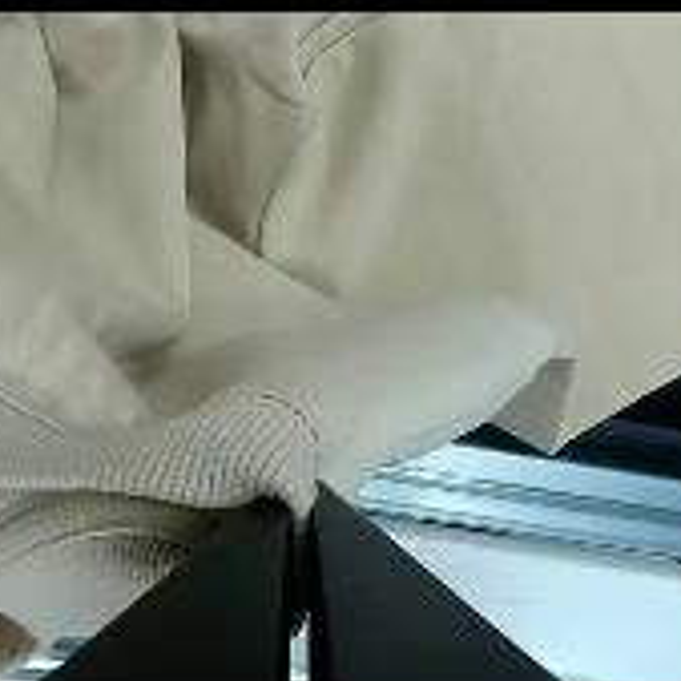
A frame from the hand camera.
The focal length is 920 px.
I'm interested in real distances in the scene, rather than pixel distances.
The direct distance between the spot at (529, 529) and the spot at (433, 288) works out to 5.0 inches.
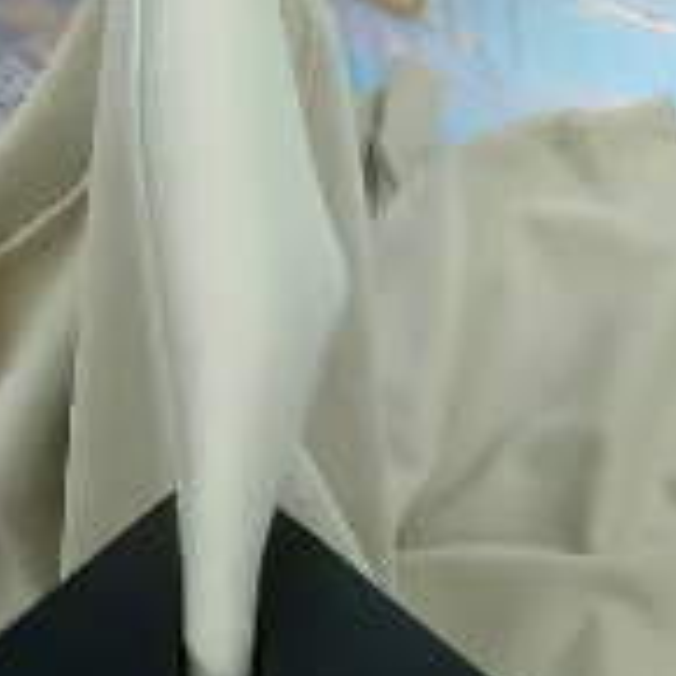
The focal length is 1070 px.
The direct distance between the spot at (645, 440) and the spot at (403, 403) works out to 4.4 inches.
